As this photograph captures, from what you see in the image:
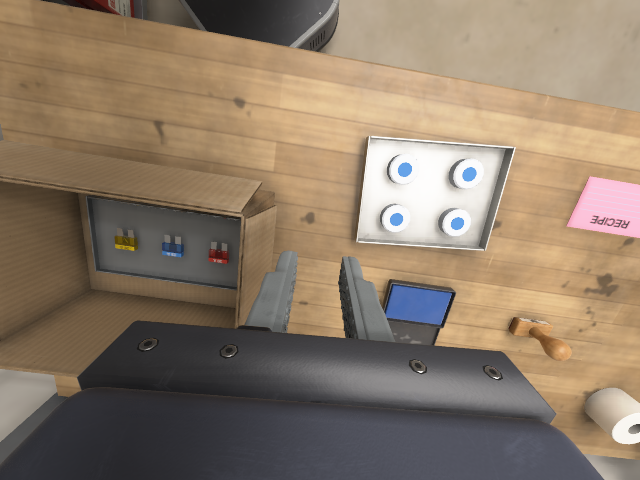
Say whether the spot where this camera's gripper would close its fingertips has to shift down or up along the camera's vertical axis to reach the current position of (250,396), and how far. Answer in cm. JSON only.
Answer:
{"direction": "down", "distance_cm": 1.8}

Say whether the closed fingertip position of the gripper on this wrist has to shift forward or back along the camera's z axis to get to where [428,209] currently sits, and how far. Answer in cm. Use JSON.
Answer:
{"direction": "forward", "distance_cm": 21.7}

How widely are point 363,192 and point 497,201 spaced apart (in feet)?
0.638

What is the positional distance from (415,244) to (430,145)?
14.2 cm

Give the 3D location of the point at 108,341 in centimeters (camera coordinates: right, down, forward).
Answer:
(-27.1, 13.0, 32.2)

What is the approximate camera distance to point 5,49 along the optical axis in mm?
318

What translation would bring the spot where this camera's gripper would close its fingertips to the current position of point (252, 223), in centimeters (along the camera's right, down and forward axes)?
(-6.2, -3.3, 7.0)

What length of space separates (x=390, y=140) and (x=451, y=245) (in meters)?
0.185

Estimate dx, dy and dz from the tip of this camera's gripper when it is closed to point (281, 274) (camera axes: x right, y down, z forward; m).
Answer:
(-0.019, 0.000, -0.035)

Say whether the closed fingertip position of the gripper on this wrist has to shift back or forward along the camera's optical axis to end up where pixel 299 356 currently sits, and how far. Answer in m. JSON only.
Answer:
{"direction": "back", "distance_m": 0.096}

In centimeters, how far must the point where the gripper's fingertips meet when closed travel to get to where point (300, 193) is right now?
23.1

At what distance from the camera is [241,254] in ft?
0.760

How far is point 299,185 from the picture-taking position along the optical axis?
0.371 meters

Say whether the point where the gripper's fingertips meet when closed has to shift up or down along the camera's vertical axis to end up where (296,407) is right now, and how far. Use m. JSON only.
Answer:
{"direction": "down", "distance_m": 0.018}

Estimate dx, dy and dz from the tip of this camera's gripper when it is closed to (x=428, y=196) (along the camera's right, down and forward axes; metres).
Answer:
(0.162, -0.082, 0.211)

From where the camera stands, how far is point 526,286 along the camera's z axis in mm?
423

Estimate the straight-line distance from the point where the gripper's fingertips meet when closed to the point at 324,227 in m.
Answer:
0.231

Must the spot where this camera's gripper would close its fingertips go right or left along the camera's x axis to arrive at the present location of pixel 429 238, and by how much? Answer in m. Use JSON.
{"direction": "right", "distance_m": 0.173}

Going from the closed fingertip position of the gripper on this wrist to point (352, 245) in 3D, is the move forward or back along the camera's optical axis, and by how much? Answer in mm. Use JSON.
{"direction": "forward", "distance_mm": 237}

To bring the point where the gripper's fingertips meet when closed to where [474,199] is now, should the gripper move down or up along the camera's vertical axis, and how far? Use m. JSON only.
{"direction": "up", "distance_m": 0.078}
